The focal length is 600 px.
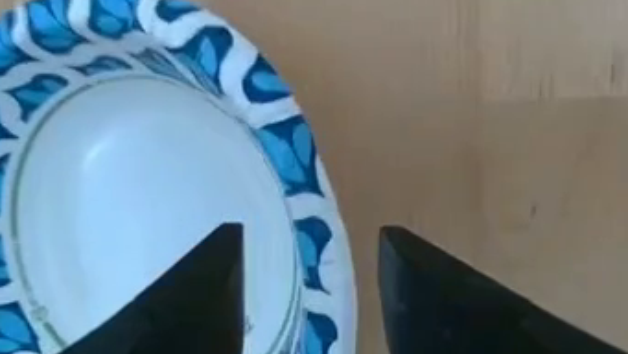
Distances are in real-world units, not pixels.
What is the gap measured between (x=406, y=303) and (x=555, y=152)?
10.2 cm

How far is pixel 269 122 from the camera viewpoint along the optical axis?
0.154 meters

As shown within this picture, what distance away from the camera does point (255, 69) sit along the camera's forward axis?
0.513 feet

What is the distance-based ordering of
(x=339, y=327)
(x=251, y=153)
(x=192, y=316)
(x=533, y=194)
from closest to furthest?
(x=192, y=316) < (x=339, y=327) < (x=533, y=194) < (x=251, y=153)

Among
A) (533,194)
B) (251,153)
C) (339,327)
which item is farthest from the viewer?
(251,153)

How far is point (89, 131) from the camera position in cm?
22.5

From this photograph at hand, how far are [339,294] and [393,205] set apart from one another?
4.8cm

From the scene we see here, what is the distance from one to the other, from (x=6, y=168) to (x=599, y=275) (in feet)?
0.693

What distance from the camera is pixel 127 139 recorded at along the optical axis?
22.2 cm

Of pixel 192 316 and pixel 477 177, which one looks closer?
pixel 192 316

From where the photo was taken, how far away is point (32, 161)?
0.228 metres

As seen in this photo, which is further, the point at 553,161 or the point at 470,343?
the point at 553,161

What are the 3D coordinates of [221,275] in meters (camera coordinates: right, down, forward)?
(-0.013, 0.013, 0.081)

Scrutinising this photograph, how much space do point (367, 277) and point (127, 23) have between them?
0.366 ft

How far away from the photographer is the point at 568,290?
7.07 inches

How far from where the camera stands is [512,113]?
0.585 ft

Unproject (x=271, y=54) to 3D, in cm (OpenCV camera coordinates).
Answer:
(-1.5, -4.2, 20.2)

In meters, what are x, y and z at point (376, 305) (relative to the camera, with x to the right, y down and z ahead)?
(0.020, 0.043, 0.201)

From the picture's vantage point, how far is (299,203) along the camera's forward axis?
0.506 ft

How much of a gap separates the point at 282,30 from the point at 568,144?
0.313 feet

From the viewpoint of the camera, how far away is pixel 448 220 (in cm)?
18.9

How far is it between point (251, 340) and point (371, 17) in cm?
11.9

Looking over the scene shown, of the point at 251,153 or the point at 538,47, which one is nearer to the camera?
the point at 538,47
